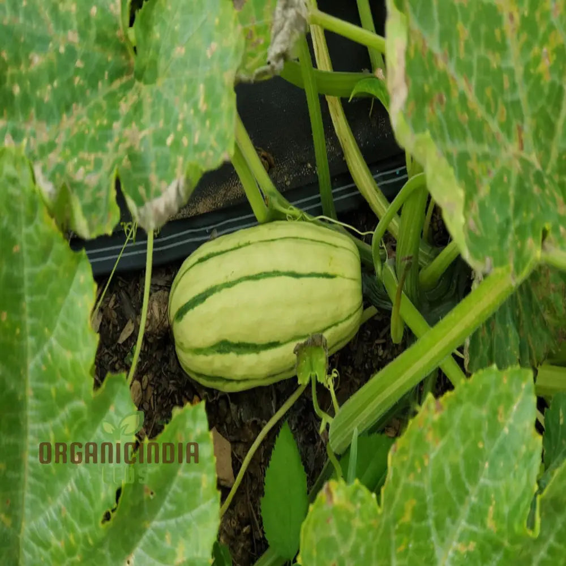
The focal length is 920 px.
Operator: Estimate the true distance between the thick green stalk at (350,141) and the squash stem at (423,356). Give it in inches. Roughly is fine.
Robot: 10 in
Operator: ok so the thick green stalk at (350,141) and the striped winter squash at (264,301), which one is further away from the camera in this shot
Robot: the thick green stalk
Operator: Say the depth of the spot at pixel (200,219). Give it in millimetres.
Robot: 710 mm
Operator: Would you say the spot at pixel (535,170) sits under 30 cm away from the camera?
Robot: nope
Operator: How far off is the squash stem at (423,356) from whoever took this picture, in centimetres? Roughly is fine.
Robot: 48 cm
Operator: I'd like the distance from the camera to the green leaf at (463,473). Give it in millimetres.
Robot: 404 mm
